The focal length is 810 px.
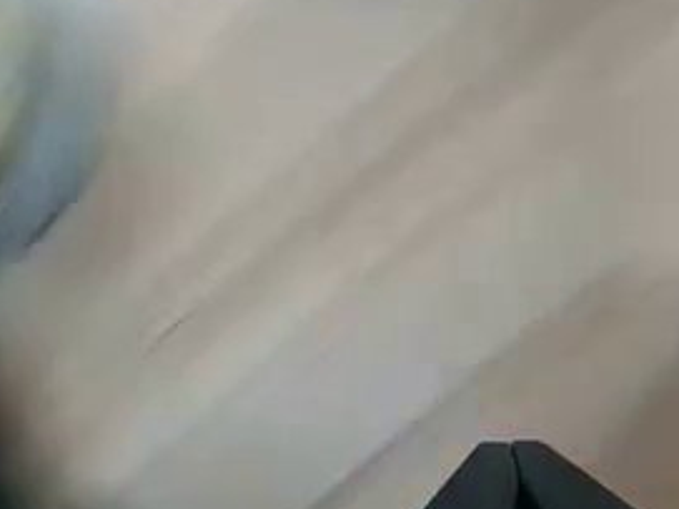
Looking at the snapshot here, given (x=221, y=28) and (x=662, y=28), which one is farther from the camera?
(x=221, y=28)

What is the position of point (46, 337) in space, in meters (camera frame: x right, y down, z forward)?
(-0.086, 0.025, 0.251)

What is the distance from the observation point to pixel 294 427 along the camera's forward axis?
21.5 centimetres

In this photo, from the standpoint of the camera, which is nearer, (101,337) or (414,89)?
(414,89)

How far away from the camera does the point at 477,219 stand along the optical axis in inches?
8.01

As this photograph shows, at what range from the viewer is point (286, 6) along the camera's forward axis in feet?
0.771

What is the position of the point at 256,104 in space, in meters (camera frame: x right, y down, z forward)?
(-0.022, -0.041, 0.234)

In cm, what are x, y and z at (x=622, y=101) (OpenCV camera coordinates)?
(6.9, -3.7, 19.4)

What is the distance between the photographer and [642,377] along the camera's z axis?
0.595ft

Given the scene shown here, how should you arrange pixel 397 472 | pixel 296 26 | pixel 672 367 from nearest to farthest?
1. pixel 672 367
2. pixel 397 472
3. pixel 296 26

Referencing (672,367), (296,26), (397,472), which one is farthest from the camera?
(296,26)

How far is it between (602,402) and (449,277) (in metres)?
0.049

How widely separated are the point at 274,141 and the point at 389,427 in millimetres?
84

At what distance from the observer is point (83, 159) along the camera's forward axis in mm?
254

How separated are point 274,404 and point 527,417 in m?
0.068

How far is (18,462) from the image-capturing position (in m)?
0.249

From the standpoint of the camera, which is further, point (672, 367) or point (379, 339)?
point (379, 339)

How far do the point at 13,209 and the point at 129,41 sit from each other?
0.201 feet

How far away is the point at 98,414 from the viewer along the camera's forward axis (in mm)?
240

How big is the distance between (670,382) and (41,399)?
0.179m

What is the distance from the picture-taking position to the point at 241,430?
221 millimetres

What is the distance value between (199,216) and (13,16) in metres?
0.094

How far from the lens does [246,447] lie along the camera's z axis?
0.219m
